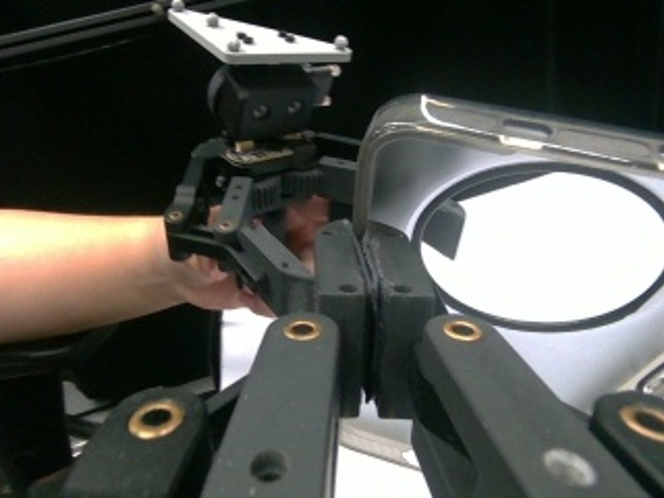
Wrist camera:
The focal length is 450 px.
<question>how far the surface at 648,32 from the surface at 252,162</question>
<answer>144.4 centimetres</answer>
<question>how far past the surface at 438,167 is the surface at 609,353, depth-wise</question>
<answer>5.2 centimetres</answer>
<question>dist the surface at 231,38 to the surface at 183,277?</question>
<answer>15.4 centimetres</answer>
